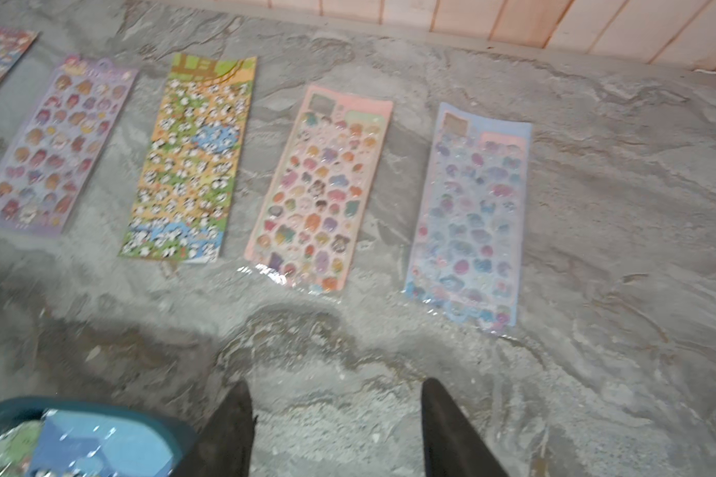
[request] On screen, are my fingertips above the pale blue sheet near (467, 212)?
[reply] no
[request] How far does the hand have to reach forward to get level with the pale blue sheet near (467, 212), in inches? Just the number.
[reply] 8.8
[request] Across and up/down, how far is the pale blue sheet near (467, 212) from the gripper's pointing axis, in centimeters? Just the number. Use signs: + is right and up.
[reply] [11.7, -6.4]
